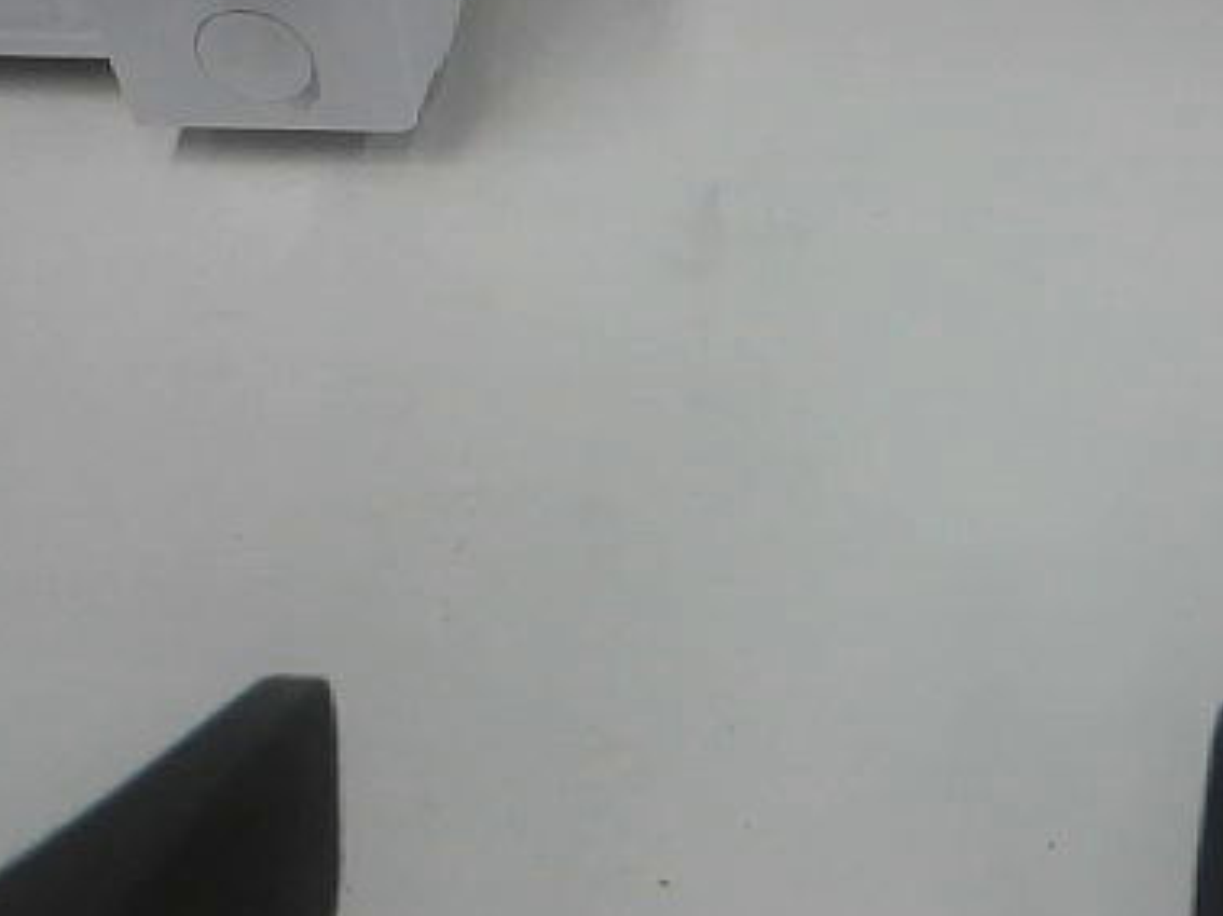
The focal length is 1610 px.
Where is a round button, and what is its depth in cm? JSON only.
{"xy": [250, 53], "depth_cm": 50.1}
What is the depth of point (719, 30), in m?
0.58
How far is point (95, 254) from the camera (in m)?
0.51
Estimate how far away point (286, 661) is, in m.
0.41
